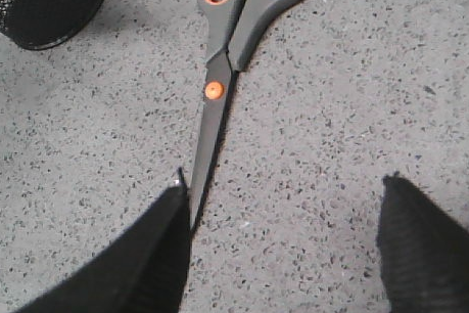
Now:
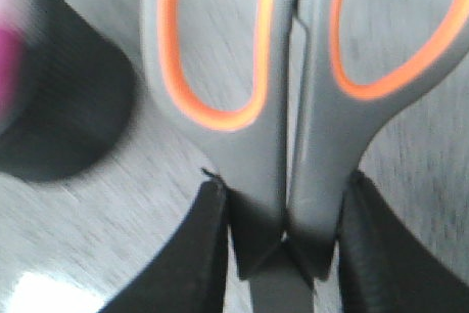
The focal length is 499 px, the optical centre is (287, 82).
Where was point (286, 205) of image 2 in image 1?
moved
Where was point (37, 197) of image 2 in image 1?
[46, 57]
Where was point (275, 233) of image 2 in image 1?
moved
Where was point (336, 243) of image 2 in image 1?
on the gripper
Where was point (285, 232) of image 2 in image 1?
moved
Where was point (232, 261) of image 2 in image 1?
on the gripper
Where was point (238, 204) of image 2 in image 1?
on the gripper
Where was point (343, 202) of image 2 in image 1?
on the gripper
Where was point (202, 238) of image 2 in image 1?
on the gripper
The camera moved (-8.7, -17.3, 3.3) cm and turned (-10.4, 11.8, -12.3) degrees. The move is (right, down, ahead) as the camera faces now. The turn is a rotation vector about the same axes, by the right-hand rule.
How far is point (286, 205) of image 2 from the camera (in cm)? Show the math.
Same point in image 1: it moved, so can't triangulate
Estimated depth ≈ 11.1 cm
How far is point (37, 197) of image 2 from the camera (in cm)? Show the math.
Same point in image 1: (46, 57)
Lens distortion: small
Without the rotation = (46, 57) rotated by (10.4, -11.8, 12.3) degrees = (-85, -118)
Parallax in y = -118 - 197 = -315 px
Pixels from centre = -118 - 82 = -200 px
Depth = (focal length × move down - pixels from centre × move ahead) / parallax = (499 × (-17.3) - (-200) × 3.3) / (-315) = (-8632.7 - (-660)) / (-315) = -7972.7 / (-315) = 25.3 cm
